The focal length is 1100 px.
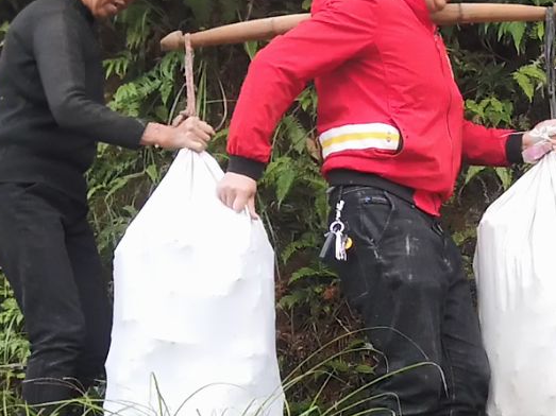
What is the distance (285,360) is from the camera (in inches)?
162

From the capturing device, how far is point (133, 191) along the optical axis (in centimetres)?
458

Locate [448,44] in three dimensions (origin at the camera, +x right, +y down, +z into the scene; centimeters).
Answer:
(67, -65, 434)

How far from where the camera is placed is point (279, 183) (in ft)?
13.4

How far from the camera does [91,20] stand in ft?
12.4

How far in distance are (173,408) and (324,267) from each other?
1035mm

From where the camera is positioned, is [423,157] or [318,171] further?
[318,171]

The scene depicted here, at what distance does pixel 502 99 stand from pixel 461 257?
3.11 feet

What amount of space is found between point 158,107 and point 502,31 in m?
1.40

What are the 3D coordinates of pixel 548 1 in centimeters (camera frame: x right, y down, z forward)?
(102, -78, 411)

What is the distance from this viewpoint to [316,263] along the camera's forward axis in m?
4.19

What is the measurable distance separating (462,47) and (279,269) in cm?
117

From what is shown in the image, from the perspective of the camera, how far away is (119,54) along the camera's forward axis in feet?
15.7

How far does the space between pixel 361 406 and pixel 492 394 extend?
25.7 inches

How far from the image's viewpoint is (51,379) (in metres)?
3.54

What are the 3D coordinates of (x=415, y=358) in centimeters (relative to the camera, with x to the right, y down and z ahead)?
(40, 44, 318)

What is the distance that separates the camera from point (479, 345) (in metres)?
3.31

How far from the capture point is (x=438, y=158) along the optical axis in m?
3.35

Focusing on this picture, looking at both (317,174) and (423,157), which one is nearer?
(423,157)

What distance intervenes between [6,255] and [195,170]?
65 cm
